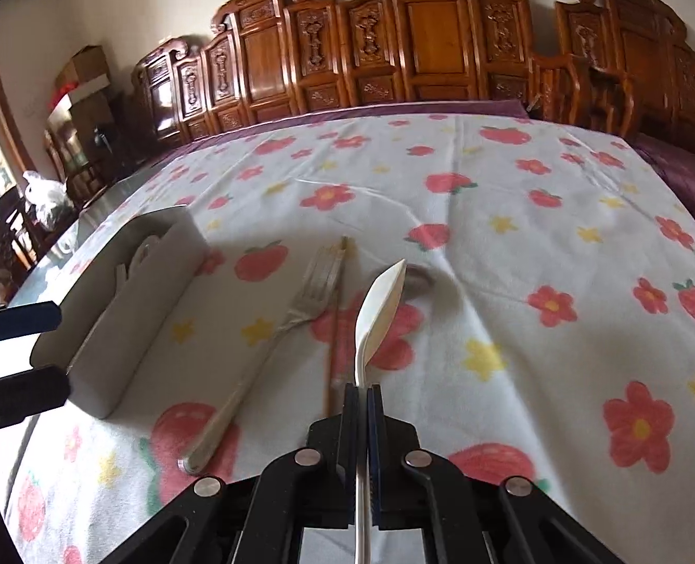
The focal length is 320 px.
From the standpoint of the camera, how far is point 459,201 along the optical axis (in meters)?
0.278

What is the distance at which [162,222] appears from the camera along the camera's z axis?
305 mm

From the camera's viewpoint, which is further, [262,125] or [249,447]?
[262,125]

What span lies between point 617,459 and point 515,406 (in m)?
0.068

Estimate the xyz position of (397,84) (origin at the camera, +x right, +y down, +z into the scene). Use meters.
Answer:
(0.171, -0.735, 1.010)

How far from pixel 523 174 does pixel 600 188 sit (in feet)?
0.312

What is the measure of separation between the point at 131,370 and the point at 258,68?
138.1 centimetres

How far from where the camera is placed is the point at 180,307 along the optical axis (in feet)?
0.831

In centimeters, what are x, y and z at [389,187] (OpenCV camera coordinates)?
(4.2, -9.8, 31.9)

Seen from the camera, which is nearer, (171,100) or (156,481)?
(156,481)

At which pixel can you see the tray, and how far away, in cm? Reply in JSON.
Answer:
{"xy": [119, 299], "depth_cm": 19.7}

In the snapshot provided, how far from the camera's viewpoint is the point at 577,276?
0.187 m

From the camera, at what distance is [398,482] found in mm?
69

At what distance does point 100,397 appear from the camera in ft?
0.571

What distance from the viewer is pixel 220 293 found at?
0.831 feet

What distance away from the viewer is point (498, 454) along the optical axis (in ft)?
0.402

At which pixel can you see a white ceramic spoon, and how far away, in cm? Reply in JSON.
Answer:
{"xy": [382, 304], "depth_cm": 13.9}

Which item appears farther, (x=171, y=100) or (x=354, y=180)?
(x=171, y=100)

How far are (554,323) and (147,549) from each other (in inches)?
8.49
